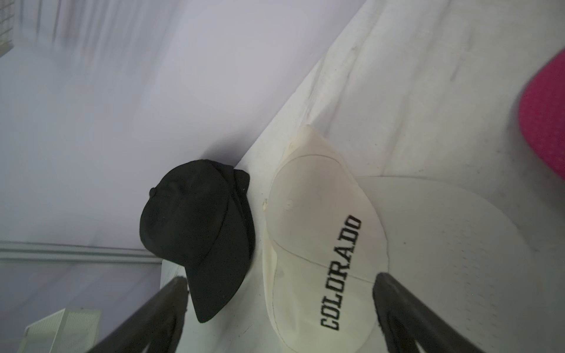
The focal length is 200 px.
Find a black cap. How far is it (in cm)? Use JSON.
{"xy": [197, 231], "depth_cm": 30.3}
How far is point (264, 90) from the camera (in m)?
0.370
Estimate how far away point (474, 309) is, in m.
0.134
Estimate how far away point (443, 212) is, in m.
0.158
